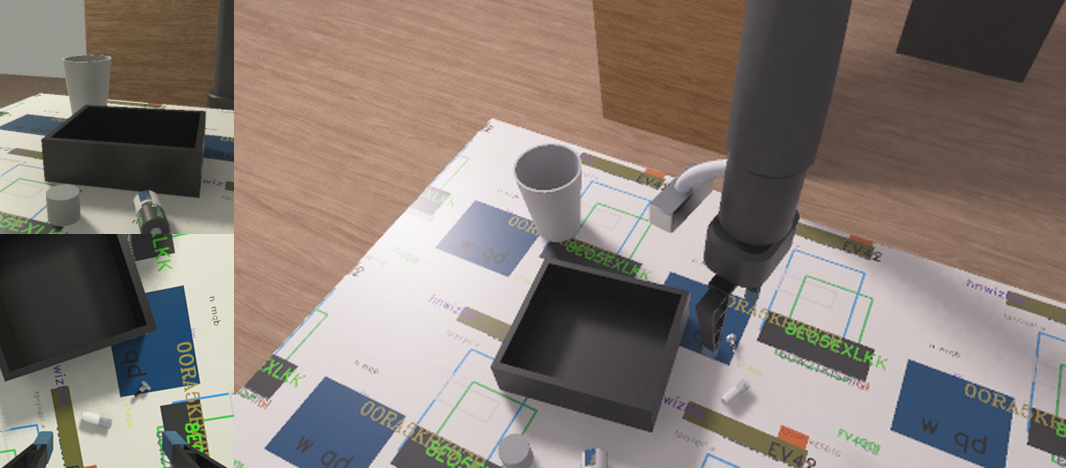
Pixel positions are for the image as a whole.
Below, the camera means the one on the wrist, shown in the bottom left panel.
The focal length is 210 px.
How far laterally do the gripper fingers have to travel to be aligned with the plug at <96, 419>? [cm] 0.5 centimeters to the left.
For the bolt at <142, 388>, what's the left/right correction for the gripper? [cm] 4.8 centimeters to the right.
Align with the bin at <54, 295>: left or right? Left.
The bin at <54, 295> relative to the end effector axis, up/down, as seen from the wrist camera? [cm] 12.1 centimeters up.
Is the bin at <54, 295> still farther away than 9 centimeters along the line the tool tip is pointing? Yes.
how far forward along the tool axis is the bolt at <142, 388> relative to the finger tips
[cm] 10.6 centimeters.
